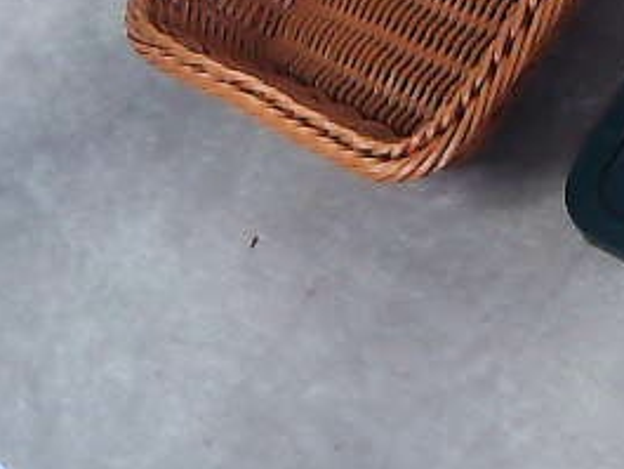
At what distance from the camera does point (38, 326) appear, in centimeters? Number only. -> 52.8
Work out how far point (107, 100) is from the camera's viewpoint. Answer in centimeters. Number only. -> 57.2
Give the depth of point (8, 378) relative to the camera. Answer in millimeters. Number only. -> 524
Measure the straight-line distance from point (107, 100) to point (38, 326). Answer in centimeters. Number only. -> 12.4
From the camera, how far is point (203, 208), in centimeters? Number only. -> 50.6
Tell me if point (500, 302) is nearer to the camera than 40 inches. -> yep
